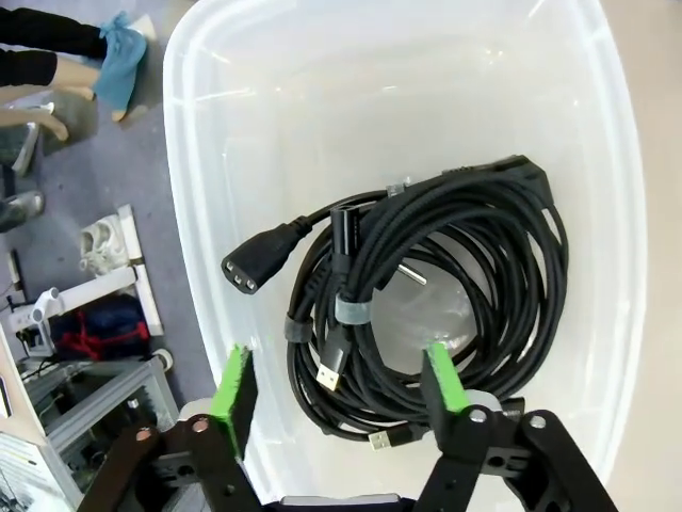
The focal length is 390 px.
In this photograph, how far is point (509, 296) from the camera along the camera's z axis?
0.229 meters

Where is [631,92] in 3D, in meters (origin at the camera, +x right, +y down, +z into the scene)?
(0.225, -0.131, 0.215)

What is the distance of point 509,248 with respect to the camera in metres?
0.219

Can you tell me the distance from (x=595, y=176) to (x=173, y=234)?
1.314 metres

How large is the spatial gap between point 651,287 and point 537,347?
140 millimetres

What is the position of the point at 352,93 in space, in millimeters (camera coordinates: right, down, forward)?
(8, -114, 244)

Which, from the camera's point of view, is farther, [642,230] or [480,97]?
[480,97]

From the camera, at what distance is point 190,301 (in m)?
1.311

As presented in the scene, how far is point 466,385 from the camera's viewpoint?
9.22 inches

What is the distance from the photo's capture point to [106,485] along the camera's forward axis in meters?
0.073

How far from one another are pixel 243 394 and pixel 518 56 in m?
0.238

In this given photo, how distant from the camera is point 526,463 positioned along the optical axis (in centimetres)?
9.0

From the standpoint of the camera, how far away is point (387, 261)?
18.8 cm

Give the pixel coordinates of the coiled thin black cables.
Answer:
[426, 289]

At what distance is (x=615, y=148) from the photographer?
13.8cm

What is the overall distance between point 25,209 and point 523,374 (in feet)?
6.203

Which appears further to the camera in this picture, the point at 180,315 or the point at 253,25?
the point at 180,315

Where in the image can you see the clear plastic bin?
(214, 140)

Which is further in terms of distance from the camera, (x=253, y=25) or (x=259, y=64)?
(x=259, y=64)
